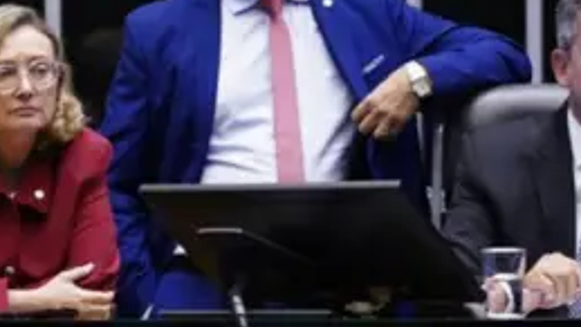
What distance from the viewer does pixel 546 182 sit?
13.7 meters

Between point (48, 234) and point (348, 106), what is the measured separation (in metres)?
1.23

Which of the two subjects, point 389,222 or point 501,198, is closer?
point 389,222

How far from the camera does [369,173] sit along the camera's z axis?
14440 millimetres

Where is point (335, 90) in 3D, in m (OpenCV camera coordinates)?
(0.10, -0.16, 14.46)

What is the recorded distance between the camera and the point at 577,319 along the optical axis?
37.0ft

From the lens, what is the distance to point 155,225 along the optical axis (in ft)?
47.2

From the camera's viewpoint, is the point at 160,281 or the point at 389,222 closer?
the point at 389,222

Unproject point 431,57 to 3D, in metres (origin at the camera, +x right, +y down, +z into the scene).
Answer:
(0.30, -0.23, 14.37)

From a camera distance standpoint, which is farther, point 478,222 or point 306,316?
point 478,222

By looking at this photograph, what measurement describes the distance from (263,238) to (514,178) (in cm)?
220

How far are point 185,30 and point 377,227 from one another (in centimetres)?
309

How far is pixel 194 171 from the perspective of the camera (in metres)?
14.4

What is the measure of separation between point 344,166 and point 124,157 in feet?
1.59

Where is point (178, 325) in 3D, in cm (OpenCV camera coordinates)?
(-19, 28, 1148)

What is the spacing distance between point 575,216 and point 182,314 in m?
2.16

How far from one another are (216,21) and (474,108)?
759mm

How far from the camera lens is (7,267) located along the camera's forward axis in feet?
43.6

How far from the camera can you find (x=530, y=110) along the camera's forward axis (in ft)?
46.0

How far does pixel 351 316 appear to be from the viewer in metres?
11.7

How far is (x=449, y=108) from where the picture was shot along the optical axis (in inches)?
563
